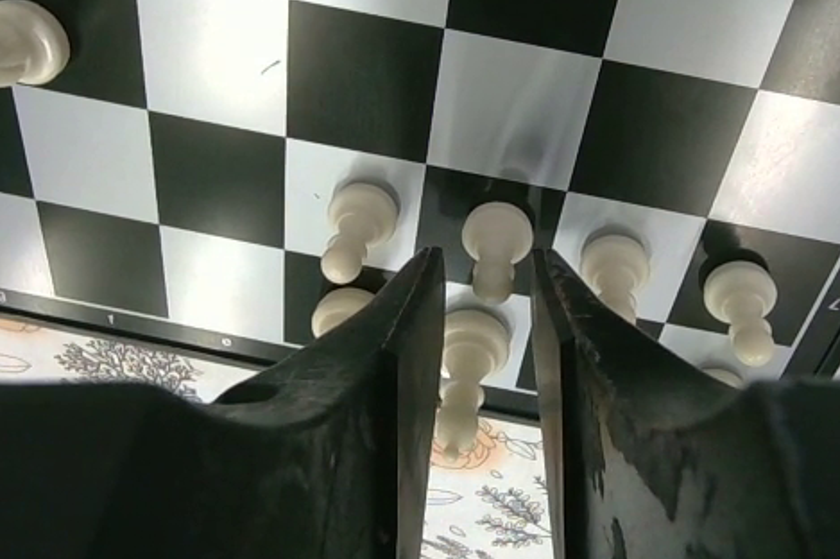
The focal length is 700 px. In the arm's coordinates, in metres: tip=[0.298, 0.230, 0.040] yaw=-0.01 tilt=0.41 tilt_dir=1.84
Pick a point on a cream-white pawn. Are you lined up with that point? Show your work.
Cream-white pawn: at (497, 235)
Where the gripper would land: (484, 261)
Offset right in the picture ≈ 0.002 m
Offset up in the picture ≈ 0.004 m
Picture right, in the arm's axes = (cos(yaw), sin(yaw)) = (cos(-0.01), sin(-0.01)) = (1.000, -0.010)
Picture up, in the arm's axes = (-sin(yaw), cos(yaw)) = (0.010, 1.000)
Move = offset right × picture right + offset up × picture up = 0.002 × (1.000, -0.010) + 0.004 × (0.010, 1.000) = (0.002, 0.004) m
Target = tip + move = (0.298, 0.230) + (0.002, 0.004) = (0.300, 0.234) m
Distance to move = √(0.002² + 0.004²) = 0.004 m
Lined up (within 0.02 m)? 0.004 < 0.02, so yes
